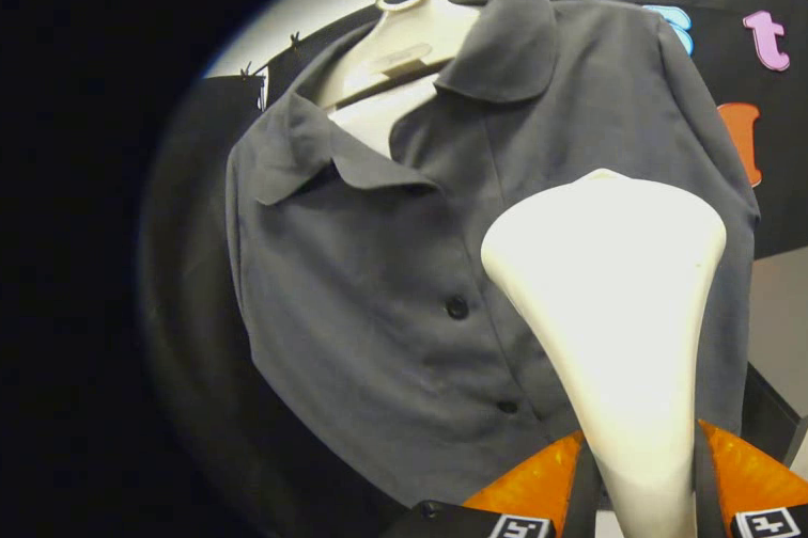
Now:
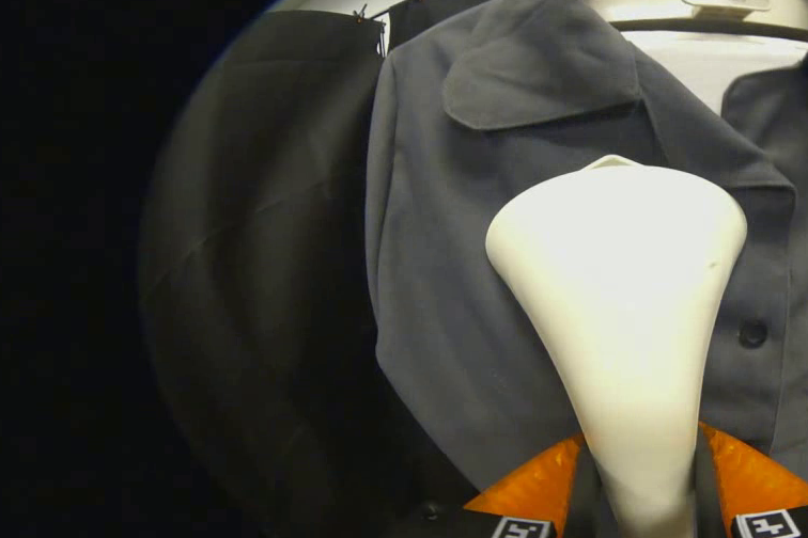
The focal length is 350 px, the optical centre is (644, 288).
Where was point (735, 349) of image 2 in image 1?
[447, 325]
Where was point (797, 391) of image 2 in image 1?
[525, 355]
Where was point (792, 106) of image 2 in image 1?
[441, 126]
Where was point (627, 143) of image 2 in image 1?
[334, 193]
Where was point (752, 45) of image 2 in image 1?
[413, 87]
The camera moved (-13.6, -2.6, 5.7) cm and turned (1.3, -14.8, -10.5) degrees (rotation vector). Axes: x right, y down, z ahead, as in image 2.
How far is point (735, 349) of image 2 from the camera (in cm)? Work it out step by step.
Match in image 1: (447, 325)
Lens distortion: too large to triangulate
Estimated depth ≈ 19.4 cm
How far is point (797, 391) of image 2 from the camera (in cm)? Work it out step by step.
Match in image 1: (525, 355)
Lens distortion: too large to triangulate
Estimated depth ≈ 20.9 cm
